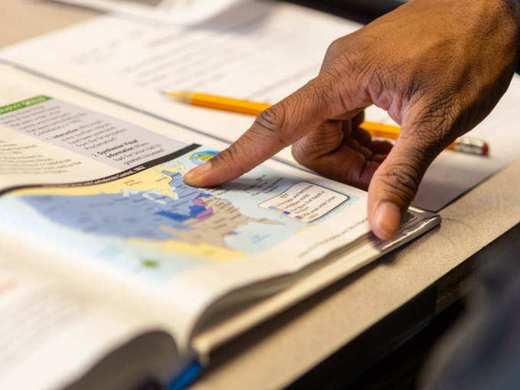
grip width for the yellow pencil:
0.8 cm
object length the yellow pencil:
17.5 cm
the yellow pencil depth (from camera):
55.7 cm
